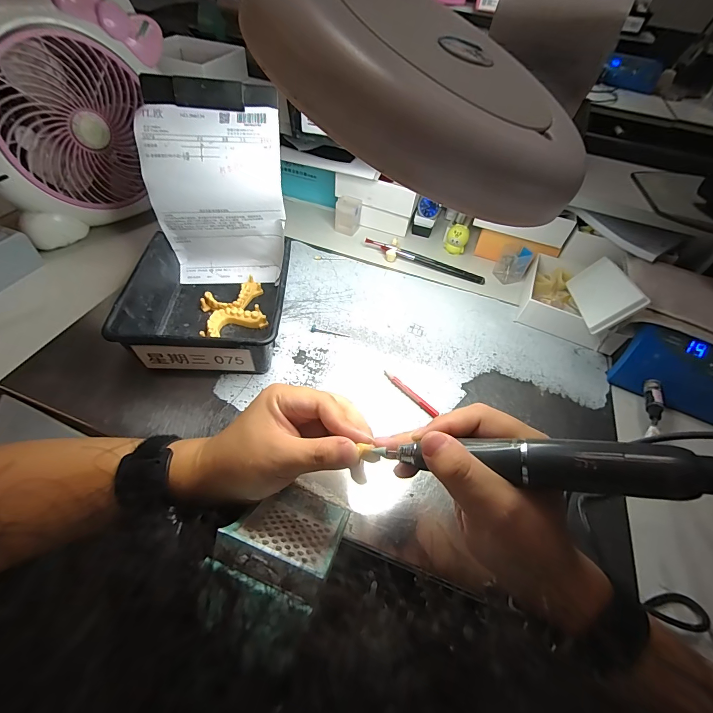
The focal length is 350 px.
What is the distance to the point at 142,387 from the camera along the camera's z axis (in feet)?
1.19

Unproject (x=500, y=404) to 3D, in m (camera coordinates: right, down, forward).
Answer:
(0.161, 0.054, 0.387)

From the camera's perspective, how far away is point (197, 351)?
35.0cm

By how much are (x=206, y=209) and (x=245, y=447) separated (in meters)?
0.30

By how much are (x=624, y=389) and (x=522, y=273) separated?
21.2 cm

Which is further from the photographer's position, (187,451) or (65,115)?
(65,115)

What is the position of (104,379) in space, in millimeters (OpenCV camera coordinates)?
(-267, 24, 365)

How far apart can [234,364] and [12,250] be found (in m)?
0.34

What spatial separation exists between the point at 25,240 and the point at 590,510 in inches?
28.18

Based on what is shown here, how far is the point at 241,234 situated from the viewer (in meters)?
0.43

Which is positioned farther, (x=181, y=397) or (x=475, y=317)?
(x=475, y=317)

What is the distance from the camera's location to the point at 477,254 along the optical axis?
0.56 meters

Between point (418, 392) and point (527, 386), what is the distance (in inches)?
5.29

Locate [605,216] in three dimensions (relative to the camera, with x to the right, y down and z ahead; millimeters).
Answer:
(334, -188, 463)

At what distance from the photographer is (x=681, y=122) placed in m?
1.24

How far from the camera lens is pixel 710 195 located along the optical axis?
1.386 ft

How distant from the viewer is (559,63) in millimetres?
447

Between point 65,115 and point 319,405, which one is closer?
point 319,405

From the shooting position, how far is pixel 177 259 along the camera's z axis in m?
0.46

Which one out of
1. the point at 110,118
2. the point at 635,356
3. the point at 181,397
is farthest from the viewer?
the point at 110,118

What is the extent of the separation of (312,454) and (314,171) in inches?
21.20

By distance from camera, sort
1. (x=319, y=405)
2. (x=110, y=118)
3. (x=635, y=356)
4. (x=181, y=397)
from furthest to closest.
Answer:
(x=110, y=118), (x=635, y=356), (x=181, y=397), (x=319, y=405)

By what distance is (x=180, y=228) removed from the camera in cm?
42.1
